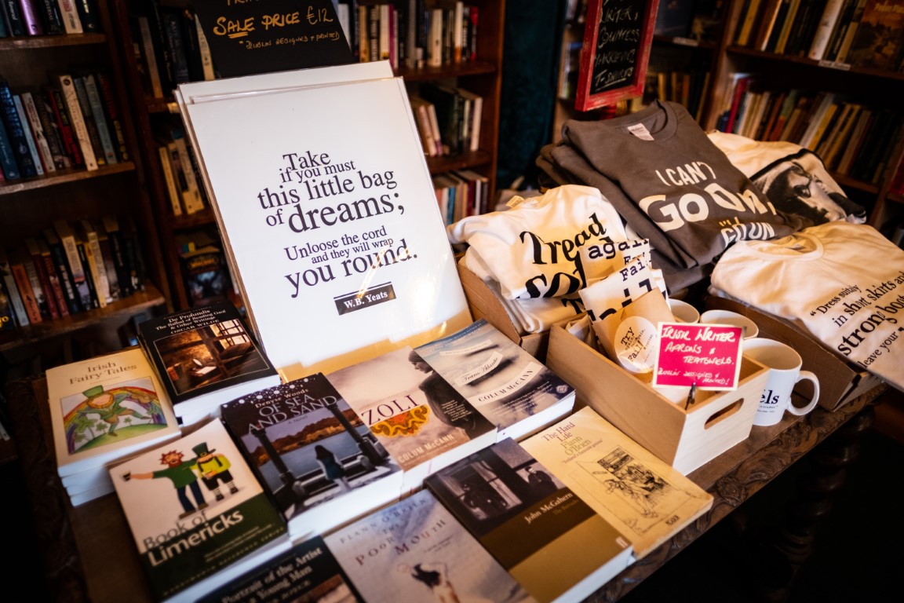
The z-distance from the camera to the white ceramic mug at (779, 380) is 89.6 centimeters.
